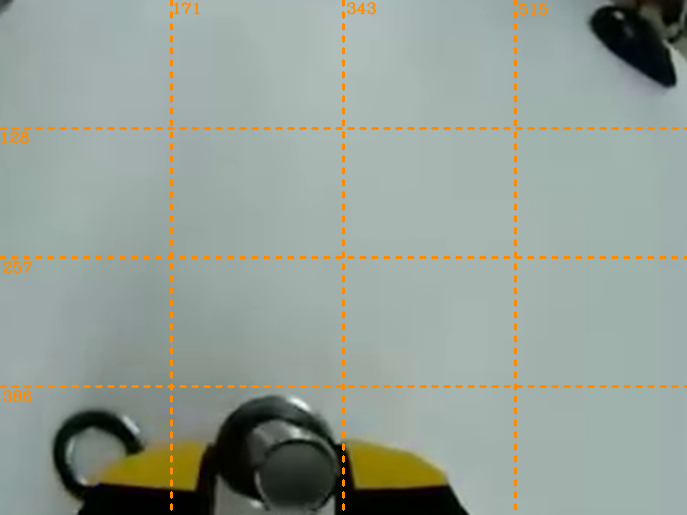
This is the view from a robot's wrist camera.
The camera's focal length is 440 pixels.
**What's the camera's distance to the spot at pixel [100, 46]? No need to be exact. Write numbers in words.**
Eighteen centimetres.

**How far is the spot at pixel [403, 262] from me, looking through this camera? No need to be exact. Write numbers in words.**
Eighteen centimetres.

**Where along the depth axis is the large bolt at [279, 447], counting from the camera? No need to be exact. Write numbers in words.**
Nine centimetres.

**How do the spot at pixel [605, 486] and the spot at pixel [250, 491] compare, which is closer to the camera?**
The spot at pixel [250, 491].

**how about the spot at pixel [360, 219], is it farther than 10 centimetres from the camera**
Yes.

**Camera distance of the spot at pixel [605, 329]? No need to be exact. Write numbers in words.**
Twenty centimetres.

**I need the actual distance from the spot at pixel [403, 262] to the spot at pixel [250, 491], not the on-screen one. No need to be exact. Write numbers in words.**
Ten centimetres.

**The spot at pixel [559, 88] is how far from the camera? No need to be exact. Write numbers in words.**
Twenty-five centimetres.

